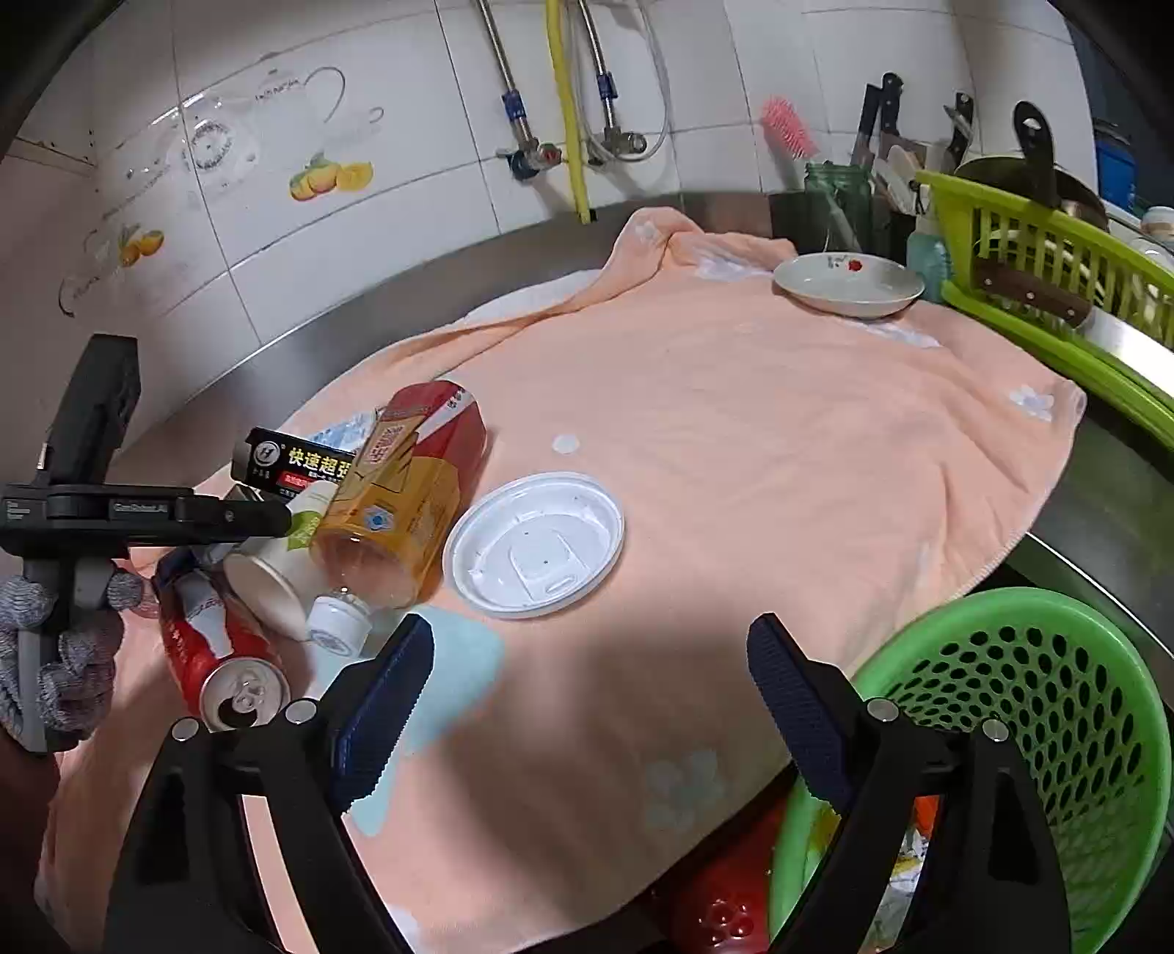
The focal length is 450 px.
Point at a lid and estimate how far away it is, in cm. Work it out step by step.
Pixel: (536, 543)
Edge pixels: (449, 586), (618, 506)
Apparent size = √((618 - 449)² + (586 - 506)²) = 187 px
Actual size ≈ 9.6 cm
Depth = focal length · actual size / apparent size = 450 · 9.6 / 187 = 23.1 cm
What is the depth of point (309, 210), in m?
0.356
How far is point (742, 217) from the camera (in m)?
0.524
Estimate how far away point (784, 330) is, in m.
0.374
